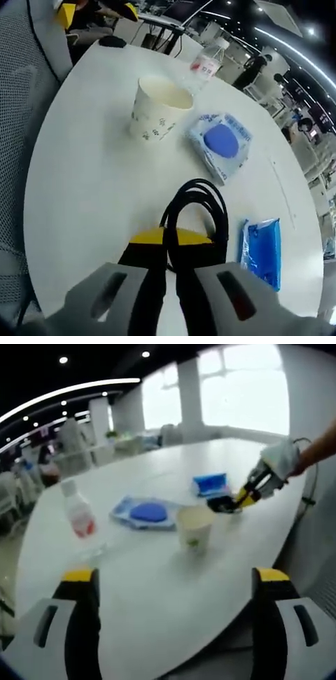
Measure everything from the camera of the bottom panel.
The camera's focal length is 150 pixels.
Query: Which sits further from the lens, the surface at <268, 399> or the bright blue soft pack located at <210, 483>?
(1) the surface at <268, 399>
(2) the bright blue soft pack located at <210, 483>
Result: 1
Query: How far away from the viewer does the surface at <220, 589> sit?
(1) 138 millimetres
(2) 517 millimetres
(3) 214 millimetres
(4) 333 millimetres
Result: 3
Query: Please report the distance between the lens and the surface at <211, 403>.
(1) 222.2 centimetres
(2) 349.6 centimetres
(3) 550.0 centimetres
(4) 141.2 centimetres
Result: 1
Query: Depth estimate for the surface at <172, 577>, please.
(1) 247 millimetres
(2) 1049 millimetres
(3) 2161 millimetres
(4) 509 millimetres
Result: 1
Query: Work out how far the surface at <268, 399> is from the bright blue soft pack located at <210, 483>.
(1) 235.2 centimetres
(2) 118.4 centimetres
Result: 1
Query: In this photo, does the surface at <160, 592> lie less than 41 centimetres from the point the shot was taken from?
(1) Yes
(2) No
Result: 1
